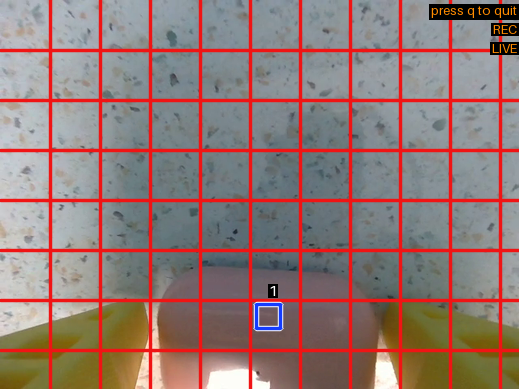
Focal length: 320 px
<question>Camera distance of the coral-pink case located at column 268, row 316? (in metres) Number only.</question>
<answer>0.080</answer>
